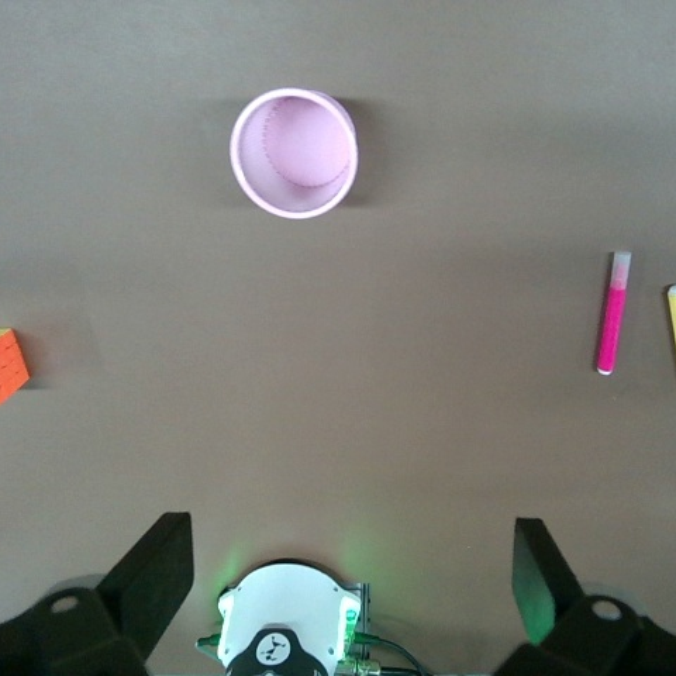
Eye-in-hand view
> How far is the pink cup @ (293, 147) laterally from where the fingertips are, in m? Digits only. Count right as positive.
-0.071
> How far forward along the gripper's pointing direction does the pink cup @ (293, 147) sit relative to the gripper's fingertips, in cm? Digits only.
32.8
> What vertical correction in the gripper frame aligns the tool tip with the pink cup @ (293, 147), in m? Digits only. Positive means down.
-0.205
